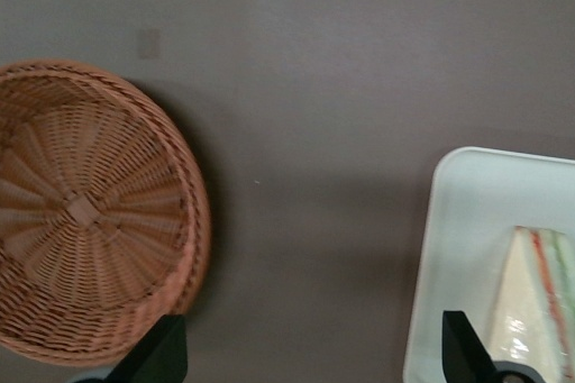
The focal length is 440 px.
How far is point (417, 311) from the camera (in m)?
0.430
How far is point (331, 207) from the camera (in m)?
0.434
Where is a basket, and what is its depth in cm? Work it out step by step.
Position in the image: (97, 217)
Edges: (95, 69), (95, 364)
Size in the image = 364 - 69 = 295 px
True size ≈ 28.0 cm
Distance = focal length × true size / size in the image = 440 × 28.0 / 295 = 41.8 cm
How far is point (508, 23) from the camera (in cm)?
39.8
